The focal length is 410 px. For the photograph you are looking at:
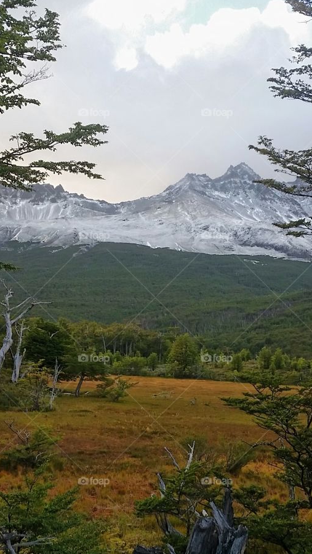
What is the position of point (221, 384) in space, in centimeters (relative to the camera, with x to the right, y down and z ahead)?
(870, 1458, 5437)

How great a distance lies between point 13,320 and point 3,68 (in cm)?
1392

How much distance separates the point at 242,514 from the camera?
1125 cm

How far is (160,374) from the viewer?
65581 millimetres

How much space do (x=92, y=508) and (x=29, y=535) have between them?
5877 mm

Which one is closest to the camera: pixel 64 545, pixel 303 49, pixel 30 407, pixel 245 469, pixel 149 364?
pixel 64 545

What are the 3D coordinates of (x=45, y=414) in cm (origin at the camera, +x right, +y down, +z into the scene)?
(-741, 927, 2629)

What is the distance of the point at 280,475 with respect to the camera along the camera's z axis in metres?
8.41

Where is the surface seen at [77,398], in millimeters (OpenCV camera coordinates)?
(-7347, 11395, 37001)

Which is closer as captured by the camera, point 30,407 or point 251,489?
point 251,489

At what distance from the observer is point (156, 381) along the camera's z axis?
55.3m

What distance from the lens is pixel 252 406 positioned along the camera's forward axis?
818 centimetres

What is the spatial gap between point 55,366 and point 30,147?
29767 mm

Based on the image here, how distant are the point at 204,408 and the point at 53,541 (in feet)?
93.9

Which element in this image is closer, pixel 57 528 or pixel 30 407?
pixel 57 528

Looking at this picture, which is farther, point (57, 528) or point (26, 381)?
point (26, 381)

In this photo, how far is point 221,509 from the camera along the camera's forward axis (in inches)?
319

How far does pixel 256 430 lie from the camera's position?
2476 centimetres

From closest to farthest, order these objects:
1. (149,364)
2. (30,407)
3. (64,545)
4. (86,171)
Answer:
(64,545), (86,171), (30,407), (149,364)

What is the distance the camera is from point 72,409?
2955 centimetres

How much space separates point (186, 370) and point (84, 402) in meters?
32.2

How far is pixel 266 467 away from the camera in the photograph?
18010 mm

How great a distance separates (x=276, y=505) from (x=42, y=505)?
15.1 feet
